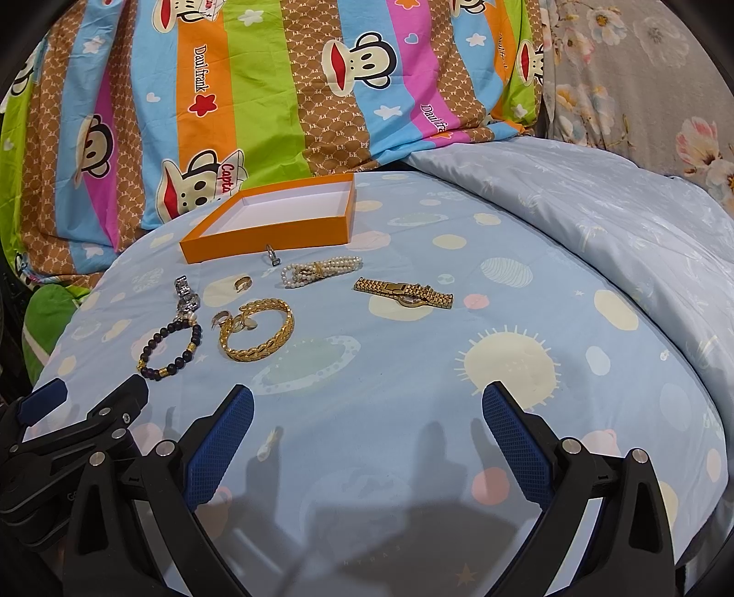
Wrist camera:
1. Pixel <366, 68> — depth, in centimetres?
Roughly 51.5cm.
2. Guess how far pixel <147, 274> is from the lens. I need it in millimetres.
299mm.
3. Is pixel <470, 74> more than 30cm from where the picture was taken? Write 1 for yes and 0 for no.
1
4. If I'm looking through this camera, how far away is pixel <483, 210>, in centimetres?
It's roughly 34.4cm from the lens.
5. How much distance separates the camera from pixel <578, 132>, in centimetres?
72.1cm from the camera.
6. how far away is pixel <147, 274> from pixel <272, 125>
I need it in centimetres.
Around 40.1cm, point to point.
